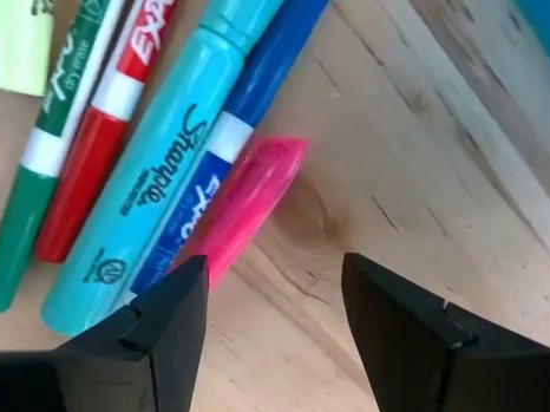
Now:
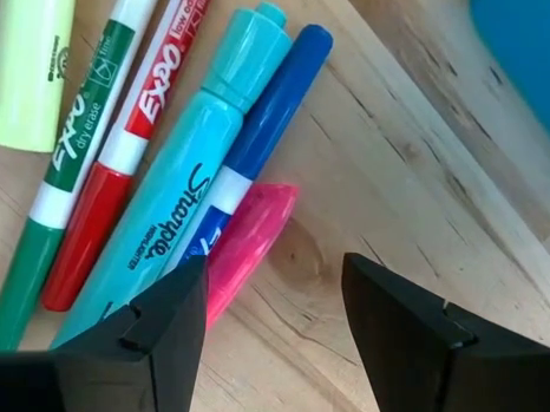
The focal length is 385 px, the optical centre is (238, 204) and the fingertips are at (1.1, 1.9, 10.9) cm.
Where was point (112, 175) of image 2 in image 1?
[107, 120]
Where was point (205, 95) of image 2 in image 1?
[204, 32]
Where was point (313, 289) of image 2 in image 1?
[317, 246]
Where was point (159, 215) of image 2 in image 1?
[153, 159]
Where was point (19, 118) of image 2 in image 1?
[4, 56]
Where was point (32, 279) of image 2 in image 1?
[25, 229]
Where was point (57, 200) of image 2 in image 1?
[48, 145]
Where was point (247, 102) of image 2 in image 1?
[248, 41]
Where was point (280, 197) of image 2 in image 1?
[286, 154]
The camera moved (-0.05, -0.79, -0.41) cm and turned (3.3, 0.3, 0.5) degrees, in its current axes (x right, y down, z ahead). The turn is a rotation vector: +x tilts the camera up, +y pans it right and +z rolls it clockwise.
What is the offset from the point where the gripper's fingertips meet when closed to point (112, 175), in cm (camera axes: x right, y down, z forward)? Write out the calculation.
In image 1: (107, 120)
Lens distortion: small
Without the rotation = (107, 120) rotated by (-3.3, -0.3, -0.5) degrees = (106, 144)
Disparity in y = 144 - 175 = -31 px
Pixels from centre = 144 - 204 = -60 px
Depth = (focal length × move down - pixels from centre × move ahead) / disparity = (385 × (-0.79) - (-60) × (-0.41)) / (-31) = (-304.15 - 24.6) / (-31) = -328.75 / (-31) = 10.6 cm
Right of the camera = (x - centre x) × depth / focal length = (112 - 238) × 10.6 / 385 = -3.5 cm
Down from the camera = (y - centre y) × depth / focal length = (175 - 204) × 10.6 / 385 = -0.8 cm
From the fingertips = (right, down, depth) - fingertips = (-3.5, -0.8, 10.6) - (1.1, 1.9, 10.9) = (-4.6, -2.7, -0.3) cm
Between the fingers? no
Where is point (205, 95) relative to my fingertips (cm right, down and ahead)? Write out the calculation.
In image 1: (204, 32)
Lens distortion: small
Without the rotation = (204, 32) rotated by (-3.3, -0.3, -0.5) degrees = (201, 58)
Disparity in y = 58 - 95 = -37 px
Pixels from centre = 58 - 204 = -146 px
Depth = (focal length × move down - pixels from centre × move ahead) / disparity = (385 × (-0.79) - (-146) × (-0.41)) / (-37) = (-304.15 - 59.86) / (-37) = -364.01 / (-37) = 9.8 cm
Right of the camera = (x - centre x) × depth / focal length = (205 - 238) × 9.8 / 385 = -0.8 cm
Down from the camera = (y - centre y) × depth / focal length = (95 - 204) × 9.8 / 385 = -2.8 cm
From the fingertips = (right, down, depth) - fingertips = (-0.8, -2.8, 9.8) - (1.1, 1.9, 10.9) = (-1.9, -4.7, -1.1) cm
Between the fingers? no
